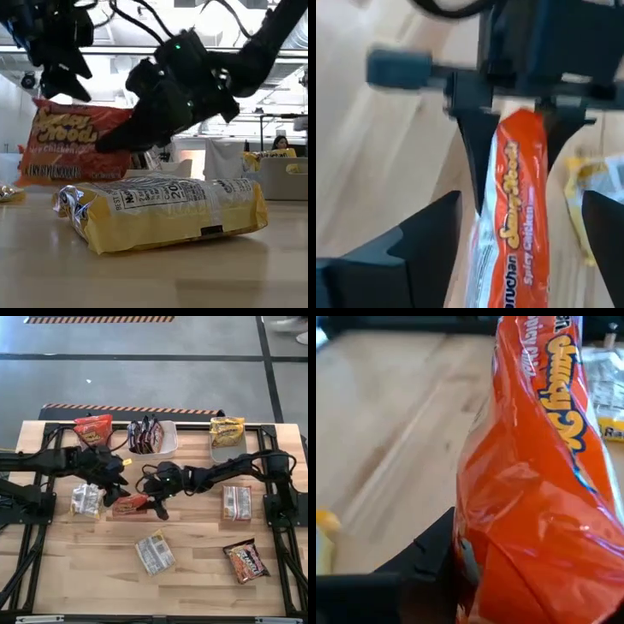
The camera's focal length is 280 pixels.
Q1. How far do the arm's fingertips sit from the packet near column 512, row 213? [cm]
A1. 3.1 centimetres

